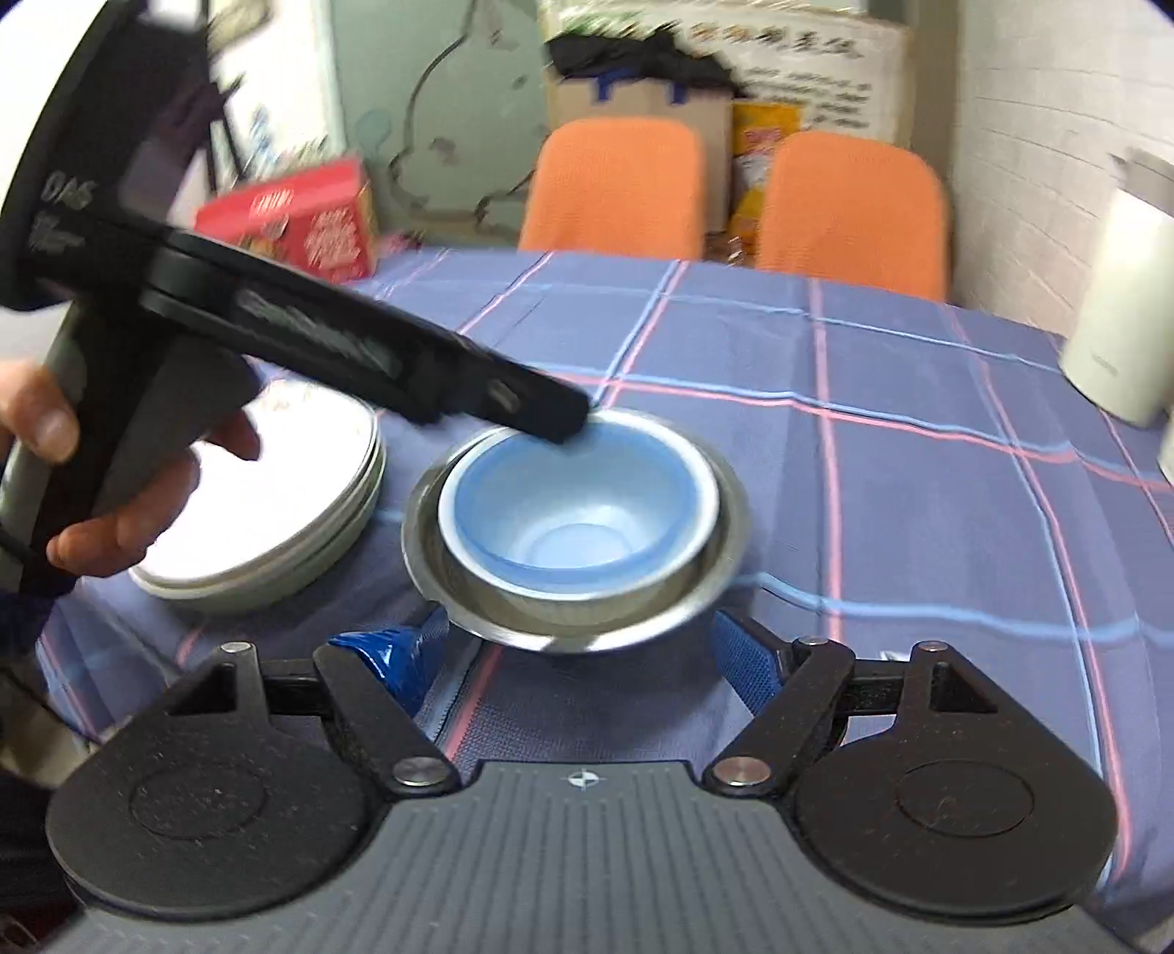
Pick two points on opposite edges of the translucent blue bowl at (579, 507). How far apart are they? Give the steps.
True size ≈ 11.0 cm
Opposite edges: (442, 534), (716, 483)
Apparent size = √((716 − 442)² + (534 − 483)²) = 279 px
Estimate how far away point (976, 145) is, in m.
0.836
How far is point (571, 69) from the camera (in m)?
1.052
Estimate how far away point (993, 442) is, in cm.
31.4
